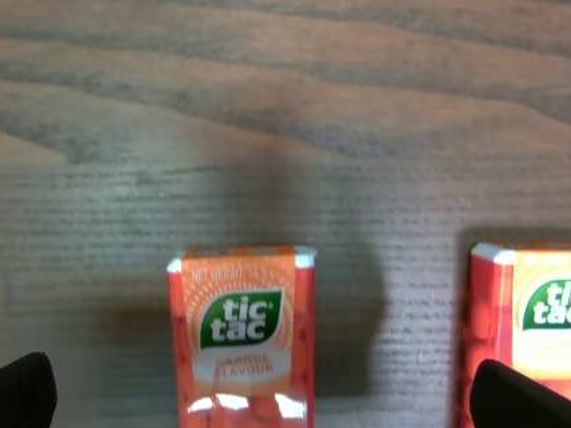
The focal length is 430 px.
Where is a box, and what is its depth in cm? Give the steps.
Pixel: (240, 288)
Edges: (175, 355), (312, 355)
Size in the image = 312 − 175 = 137 px
Real size ≈ 3.6 cm
Distance = focal length × real size / size in the image = 430 × 3.6 / 137 = 11.3 cm
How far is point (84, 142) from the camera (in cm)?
11.7
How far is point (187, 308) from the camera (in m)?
0.110
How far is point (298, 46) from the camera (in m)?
0.116
